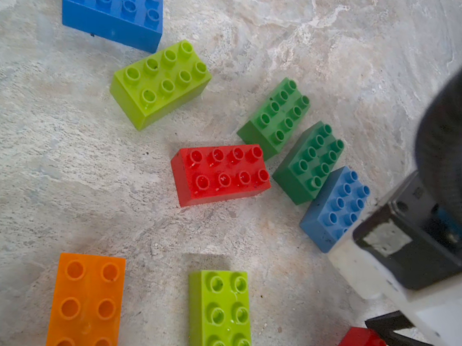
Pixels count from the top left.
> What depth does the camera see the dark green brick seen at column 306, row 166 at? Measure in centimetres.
20.6 cm
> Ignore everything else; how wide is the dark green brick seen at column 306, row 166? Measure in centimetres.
3.2 cm
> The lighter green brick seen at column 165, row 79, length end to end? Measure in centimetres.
6.4 cm
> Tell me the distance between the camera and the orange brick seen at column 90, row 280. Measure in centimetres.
13.1 cm
